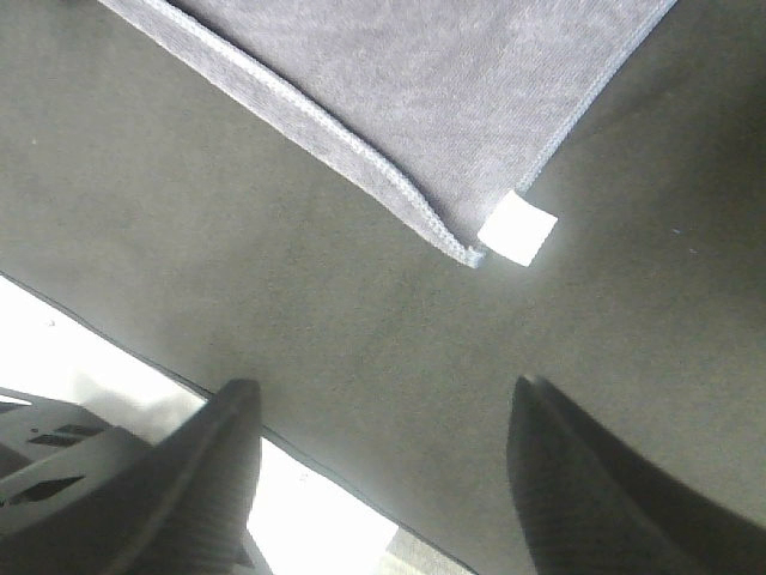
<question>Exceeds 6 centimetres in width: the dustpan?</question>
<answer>I'd need a view that shows the dustpan, and this one doesn't.</answer>
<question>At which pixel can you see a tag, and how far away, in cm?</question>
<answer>517,229, 26.7 centimetres</answer>
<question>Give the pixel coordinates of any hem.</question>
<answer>374,165</answer>
